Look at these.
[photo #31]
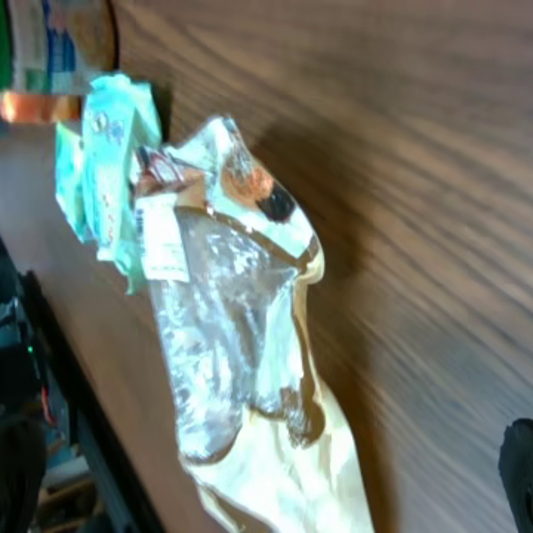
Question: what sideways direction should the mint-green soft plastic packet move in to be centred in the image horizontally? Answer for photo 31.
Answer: right

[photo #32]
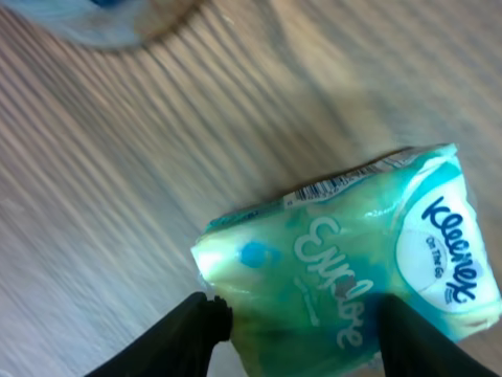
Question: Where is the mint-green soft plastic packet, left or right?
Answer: right

